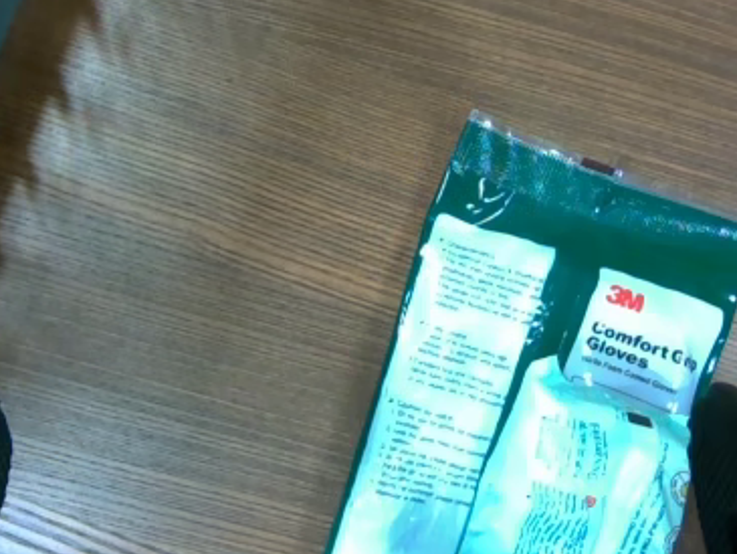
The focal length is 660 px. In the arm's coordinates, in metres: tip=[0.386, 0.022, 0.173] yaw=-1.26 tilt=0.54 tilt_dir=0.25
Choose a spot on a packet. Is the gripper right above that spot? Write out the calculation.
Packet: at (576, 280)
Where the gripper would land: (332, 309)
Offset right in the image ≈ 0.100 m
Offset up in the image ≈ 0.014 m
Image right, in the arm's axes = (cos(yaw), sin(yaw)) = (cos(-1.26), sin(-1.26)) = (0.306, -0.952)
Image up, in the arm's axes = (-sin(yaw), cos(yaw)) = (0.952, 0.306)
Move = offset right · image right + offset up · image up = 0.100 · (0.306, -0.952) + 0.014 · (0.952, 0.306) = (0.044, -0.091) m
New position = tip + move = (0.386, 0.022) + (0.044, -0.091) = (0.430, -0.069) m
Length of the move = √(0.044² + (-0.091)²) = 0.101 m
Lined up (within 0.02 m)? 0.101 ≥ 0.02, so no
